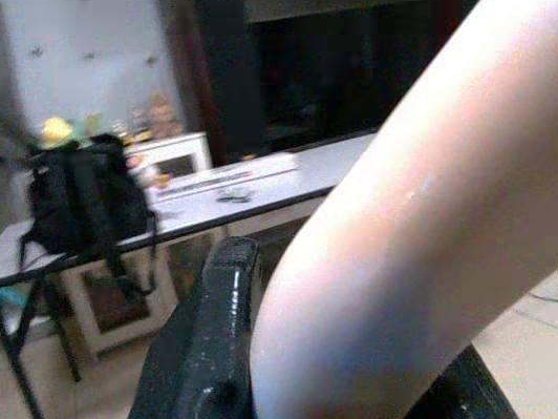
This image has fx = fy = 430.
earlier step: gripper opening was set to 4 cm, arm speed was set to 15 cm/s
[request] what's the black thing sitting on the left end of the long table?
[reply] a backpack
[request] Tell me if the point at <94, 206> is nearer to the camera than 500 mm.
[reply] no
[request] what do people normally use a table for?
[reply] putting things on
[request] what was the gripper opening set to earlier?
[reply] the gripper opening was set to 4 cm.
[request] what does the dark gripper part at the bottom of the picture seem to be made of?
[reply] black plastic
